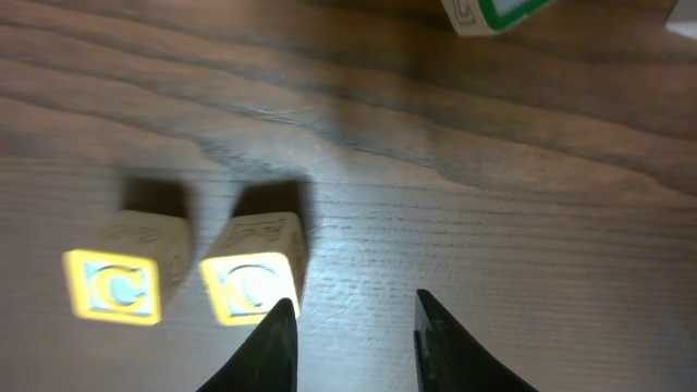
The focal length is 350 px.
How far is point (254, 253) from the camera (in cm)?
11.8
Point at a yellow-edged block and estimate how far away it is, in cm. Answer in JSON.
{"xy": [129, 266], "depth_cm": 12.0}
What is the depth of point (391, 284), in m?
0.159
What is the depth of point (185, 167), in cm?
13.7
